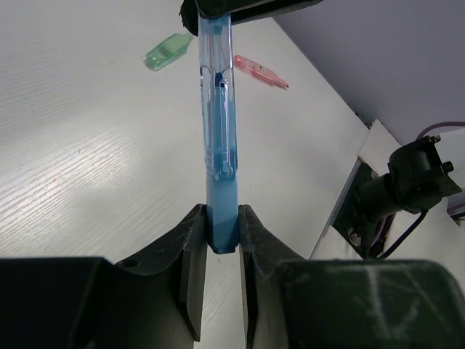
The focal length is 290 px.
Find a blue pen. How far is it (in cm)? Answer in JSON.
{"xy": [215, 47], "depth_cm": 12.2}
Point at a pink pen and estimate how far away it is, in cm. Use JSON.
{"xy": [243, 63], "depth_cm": 47.6}
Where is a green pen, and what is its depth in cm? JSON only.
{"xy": [173, 47], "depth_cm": 39.1}
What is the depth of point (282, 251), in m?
0.081
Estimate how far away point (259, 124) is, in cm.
43.6
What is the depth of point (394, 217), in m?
0.530
